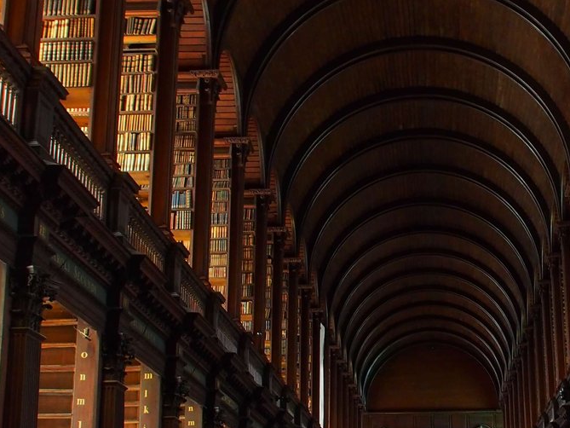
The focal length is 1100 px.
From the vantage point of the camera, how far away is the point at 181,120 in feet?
54.7

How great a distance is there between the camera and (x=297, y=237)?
26680mm

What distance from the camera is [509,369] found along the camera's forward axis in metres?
39.3

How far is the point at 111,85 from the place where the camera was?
11691 millimetres

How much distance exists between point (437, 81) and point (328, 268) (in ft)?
30.5

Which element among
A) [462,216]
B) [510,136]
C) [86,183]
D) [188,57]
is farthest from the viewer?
[462,216]

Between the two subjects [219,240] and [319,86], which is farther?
[319,86]

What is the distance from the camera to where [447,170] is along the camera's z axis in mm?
30015

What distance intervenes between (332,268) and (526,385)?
23.2 feet

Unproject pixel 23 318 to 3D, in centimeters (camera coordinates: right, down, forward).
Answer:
(-207, 84, 913)

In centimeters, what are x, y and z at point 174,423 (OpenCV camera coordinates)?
(-130, 248, 1319)

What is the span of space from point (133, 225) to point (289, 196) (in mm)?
12909

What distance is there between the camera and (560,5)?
1877cm

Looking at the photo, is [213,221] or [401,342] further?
[401,342]

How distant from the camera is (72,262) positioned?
34.2ft

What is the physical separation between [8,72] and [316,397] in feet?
69.1

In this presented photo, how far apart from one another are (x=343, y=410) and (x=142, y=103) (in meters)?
24.5

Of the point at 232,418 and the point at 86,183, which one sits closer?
the point at 86,183

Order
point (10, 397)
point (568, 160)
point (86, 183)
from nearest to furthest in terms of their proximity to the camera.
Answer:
point (10, 397) < point (86, 183) < point (568, 160)

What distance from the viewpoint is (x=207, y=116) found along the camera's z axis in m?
16.6

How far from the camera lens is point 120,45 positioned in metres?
12.0

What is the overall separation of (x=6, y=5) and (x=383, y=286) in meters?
31.2

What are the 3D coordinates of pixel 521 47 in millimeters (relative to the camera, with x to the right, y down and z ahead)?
(4646, -3300, 21466)
